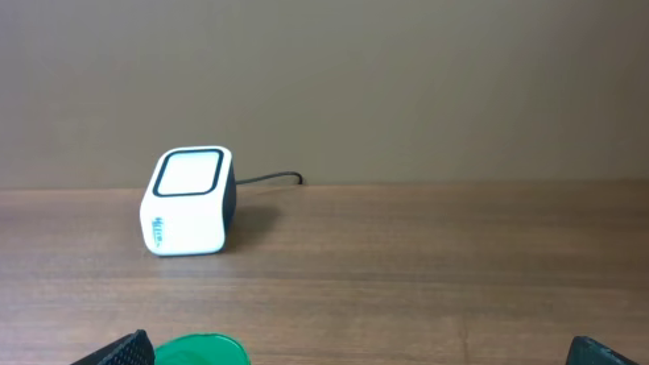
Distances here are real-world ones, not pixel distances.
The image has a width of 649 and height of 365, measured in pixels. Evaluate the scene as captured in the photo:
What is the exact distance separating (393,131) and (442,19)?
0.157 meters

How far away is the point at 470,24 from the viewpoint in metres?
0.526

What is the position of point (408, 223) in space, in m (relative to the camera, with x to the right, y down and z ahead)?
(0.103, 0.050, 0.514)

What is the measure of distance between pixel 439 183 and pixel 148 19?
45.0 centimetres

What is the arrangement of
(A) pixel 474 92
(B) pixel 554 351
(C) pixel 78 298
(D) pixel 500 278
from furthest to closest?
(A) pixel 474 92 → (C) pixel 78 298 → (D) pixel 500 278 → (B) pixel 554 351

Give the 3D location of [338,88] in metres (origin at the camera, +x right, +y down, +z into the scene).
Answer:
(0.020, -0.126, 0.583)

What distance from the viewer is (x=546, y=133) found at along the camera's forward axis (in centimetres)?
57.1

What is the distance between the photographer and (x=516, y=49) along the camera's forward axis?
20.89 inches

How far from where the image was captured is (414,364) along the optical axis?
0.316 m

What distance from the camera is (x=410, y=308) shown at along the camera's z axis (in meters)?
0.373

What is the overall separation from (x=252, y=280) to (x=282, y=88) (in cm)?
27.6

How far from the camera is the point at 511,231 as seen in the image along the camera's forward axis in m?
0.479

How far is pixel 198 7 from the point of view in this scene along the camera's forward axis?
56.2 centimetres

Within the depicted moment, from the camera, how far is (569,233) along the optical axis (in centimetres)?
46.3

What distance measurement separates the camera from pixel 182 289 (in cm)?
43.1

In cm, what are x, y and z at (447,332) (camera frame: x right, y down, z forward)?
(10.3, 12.5, 34.3)

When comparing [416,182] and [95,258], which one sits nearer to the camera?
[95,258]

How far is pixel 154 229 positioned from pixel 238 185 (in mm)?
197

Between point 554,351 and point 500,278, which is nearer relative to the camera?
point 554,351

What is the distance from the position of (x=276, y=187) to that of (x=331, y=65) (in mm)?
195

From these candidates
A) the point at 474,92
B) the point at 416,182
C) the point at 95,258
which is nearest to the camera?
the point at 95,258

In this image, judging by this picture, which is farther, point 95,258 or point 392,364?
point 95,258

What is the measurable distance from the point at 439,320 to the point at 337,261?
134 mm
